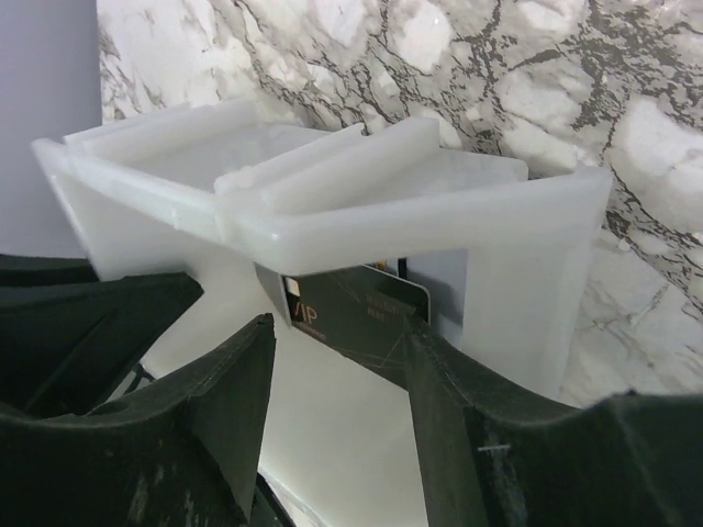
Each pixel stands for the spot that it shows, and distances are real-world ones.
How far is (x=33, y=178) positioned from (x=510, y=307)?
1.705ft

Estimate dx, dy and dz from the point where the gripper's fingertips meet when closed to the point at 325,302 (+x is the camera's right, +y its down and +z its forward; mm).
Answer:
(-7, -3, 43)

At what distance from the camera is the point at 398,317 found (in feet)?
0.538

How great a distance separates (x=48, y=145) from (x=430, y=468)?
0.556 ft

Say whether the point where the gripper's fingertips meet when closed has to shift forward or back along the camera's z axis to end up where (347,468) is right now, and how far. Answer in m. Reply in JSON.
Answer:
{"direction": "forward", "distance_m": 0.024}

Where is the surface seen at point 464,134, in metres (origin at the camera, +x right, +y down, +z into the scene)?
(0.038, -0.047, 0.151)

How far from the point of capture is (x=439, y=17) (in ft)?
0.475

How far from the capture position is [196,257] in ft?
0.675

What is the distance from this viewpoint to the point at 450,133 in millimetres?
155

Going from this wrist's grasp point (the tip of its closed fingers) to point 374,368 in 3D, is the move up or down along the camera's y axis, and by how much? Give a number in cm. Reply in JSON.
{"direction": "down", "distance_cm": 2.7}

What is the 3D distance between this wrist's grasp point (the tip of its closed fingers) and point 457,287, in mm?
45

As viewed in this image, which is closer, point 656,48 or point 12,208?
point 656,48

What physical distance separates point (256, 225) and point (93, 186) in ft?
0.280

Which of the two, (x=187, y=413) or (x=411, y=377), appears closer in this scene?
(x=187, y=413)

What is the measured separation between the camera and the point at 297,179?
0.343 ft

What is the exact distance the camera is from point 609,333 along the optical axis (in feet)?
0.447

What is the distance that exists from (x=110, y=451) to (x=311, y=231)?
0.053 m

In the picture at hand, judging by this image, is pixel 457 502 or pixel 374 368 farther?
pixel 374 368

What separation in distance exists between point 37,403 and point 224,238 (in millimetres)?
135

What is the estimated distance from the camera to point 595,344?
140mm

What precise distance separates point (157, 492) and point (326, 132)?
0.508ft

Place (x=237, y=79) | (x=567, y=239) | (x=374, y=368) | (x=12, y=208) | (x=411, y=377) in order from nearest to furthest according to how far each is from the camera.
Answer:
(x=567, y=239), (x=411, y=377), (x=374, y=368), (x=237, y=79), (x=12, y=208)

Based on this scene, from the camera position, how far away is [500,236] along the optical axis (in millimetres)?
98

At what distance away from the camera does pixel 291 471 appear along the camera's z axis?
17.5 centimetres

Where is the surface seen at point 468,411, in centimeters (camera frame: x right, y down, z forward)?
(1.8, 2.3, 6.7)

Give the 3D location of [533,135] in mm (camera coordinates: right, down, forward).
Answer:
(56, -41, 135)

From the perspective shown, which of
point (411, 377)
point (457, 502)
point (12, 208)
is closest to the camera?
point (457, 502)
